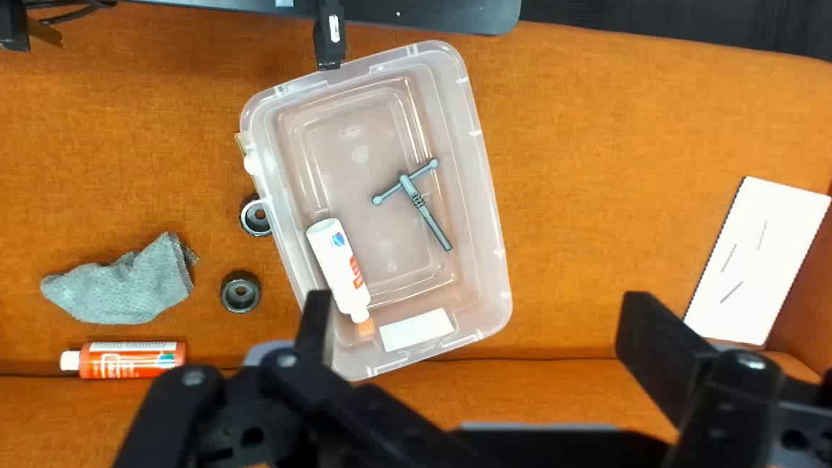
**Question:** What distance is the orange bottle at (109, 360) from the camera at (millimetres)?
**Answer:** About 789 millimetres.

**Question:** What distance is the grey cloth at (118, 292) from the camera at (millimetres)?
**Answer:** About 750 millimetres.

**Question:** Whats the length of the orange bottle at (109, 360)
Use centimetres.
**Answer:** Maybe 18.5 centimetres.

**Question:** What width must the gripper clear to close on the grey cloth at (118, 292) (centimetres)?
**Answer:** Close to 10.0 centimetres.

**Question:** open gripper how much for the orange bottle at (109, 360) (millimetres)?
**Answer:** Looks like 54 millimetres.

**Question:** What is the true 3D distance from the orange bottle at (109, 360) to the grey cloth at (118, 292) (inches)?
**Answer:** Around 4.6 inches.

